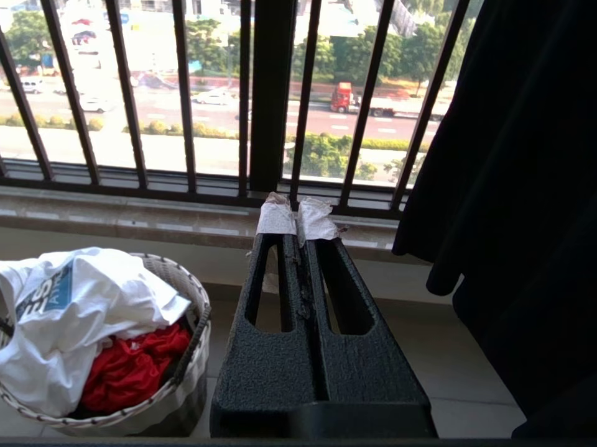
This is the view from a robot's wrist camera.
Input: Please tell me the depth of the red cloth at (x=135, y=365) as seen from the camera. Use centimeters. A rough figure will do. Return JSON.
Output: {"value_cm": 63}
Input: So how far is the red cloth at (x=135, y=365) from the spot at pixel (x=432, y=174), in centimeters? A rough figure will do. Return JSON.
Output: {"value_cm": 53}
Input: Order the spot at pixel (x=521, y=276) and the stone sill at (x=47, y=215) by distance to the camera: which is closest? Return JSON.
Output: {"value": "spot at pixel (x=521, y=276)"}
Input: Is the spot at pixel (x=168, y=385) nearer the camera than the spot at pixel (x=432, y=174) is? Return JSON.
Output: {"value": false}
Input: does the camera sit more than 50 cm from the basket at (x=185, y=373)
Return JSON.
Output: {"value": true}
Input: Estimate depth: the spot at pixel (x=44, y=284). Use centimeters. A rough figure will do. Return JSON.
Output: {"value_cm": 68}
Input: Given the spot at pixel (x=592, y=185) and the spot at pixel (x=190, y=239), return the one farther from the camera. Return JSON.
Output: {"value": "spot at pixel (x=190, y=239)"}
